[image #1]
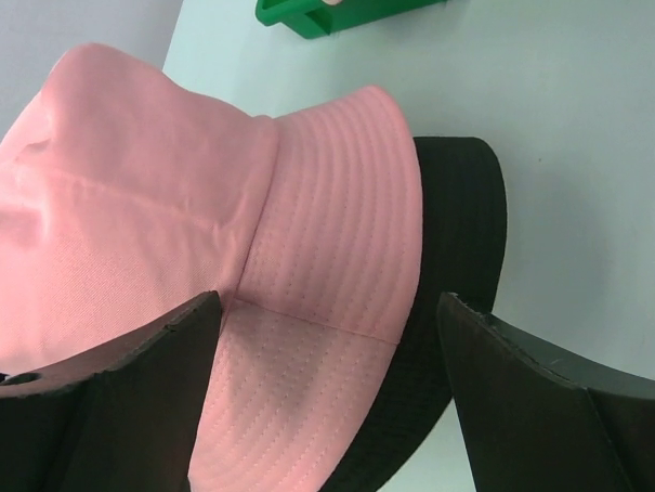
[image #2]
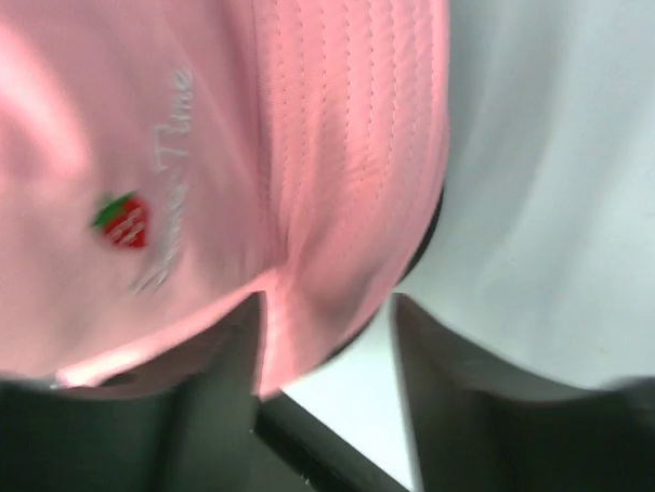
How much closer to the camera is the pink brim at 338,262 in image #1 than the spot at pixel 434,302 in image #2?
2.9 in.
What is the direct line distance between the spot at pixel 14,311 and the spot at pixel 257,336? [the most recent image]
2.9 in.
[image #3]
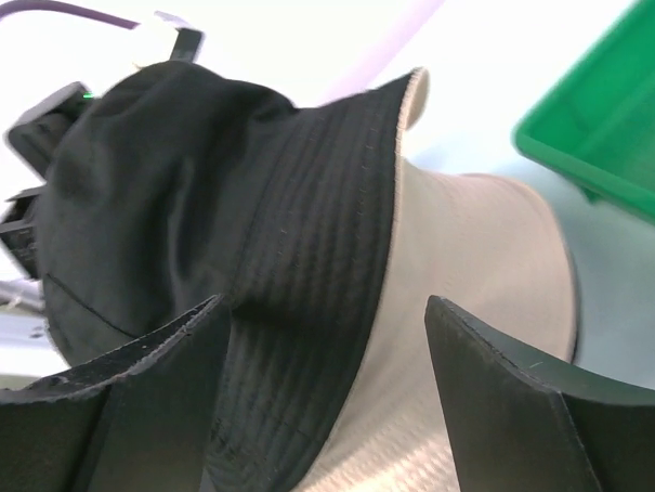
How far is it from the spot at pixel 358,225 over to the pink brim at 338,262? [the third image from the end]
0.6 in.
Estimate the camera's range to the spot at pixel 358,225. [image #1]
6.4 in.
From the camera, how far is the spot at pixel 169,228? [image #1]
6.1 in.
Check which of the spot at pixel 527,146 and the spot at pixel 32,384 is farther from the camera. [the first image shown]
The spot at pixel 527,146.
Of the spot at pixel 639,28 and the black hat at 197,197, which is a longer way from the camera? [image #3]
The spot at pixel 639,28.
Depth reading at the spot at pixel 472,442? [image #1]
4.5 in.
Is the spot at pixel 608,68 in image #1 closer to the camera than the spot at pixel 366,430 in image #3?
No.
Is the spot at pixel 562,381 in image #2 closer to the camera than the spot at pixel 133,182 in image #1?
No.
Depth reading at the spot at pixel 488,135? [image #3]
16.9 in.
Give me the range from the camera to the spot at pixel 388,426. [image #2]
9.7 in.
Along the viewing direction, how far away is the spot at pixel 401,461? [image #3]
7.2 in.
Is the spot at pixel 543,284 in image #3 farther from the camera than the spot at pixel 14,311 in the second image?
Yes.
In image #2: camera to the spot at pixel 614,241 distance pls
7.3 in.
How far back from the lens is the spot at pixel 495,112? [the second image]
8.6 in.
